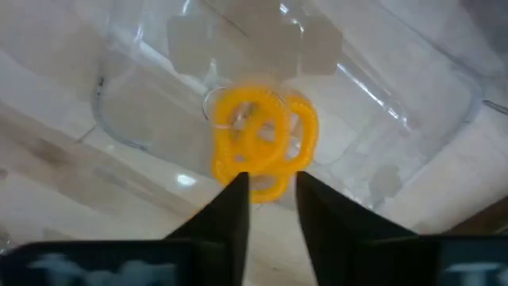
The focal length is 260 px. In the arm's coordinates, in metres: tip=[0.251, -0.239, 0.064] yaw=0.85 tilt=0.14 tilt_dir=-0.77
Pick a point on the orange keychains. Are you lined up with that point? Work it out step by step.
Orange keychains: at (262, 141)
Spot straight below the gripper: (270, 124)
Offset right in the image ~ -0.005 m
Offset up in the image ~ -0.012 m
Image right, in the arm's axes = (cos(yaw), sin(yaw)) = (cos(0.85), sin(0.85)) = (0.660, 0.751)
Image up, in the arm's axes = (-sin(yaw), cos(yaw)) = (-0.751, 0.660)
Move = offset right * image right + offset up * image up = -0.005 * (0.660, 0.751) + (-0.012) * (-0.751, 0.660) = (0.006, -0.012) m
New position = tip + move = (0.251, -0.239) + (0.006, -0.012) = (0.257, -0.251) m
Length of the move = sqrt(0.006**2 + (-0.012)**2) = 0.013 m
Lined up (within 0.02 m)? 0.013 < 0.02, so yes
